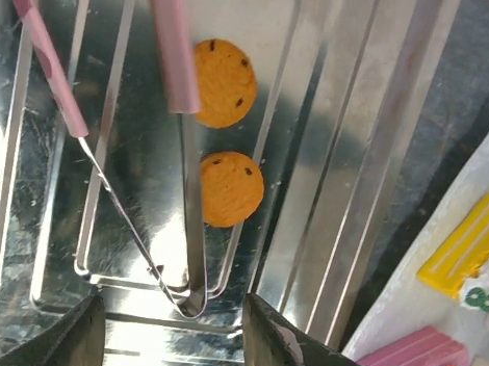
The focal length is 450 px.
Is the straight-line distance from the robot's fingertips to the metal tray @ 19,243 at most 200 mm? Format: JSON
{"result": true}
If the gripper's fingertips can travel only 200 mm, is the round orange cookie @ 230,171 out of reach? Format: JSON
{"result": false}
